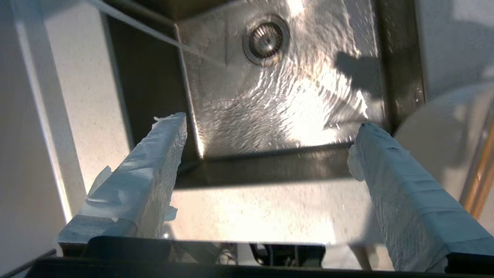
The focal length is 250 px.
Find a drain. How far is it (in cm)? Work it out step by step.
Location: (266, 37)
Endpoints: (266, 16), (266, 66)
Span in the image = 66 - 16 = 50 px
True span ≈ 11.6 cm
Distance from the camera = focal length · true span / span in the image = 250 · 11.6 / 50 = 58.0 cm
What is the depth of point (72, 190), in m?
0.543
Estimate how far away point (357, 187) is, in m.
0.353
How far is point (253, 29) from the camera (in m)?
0.605
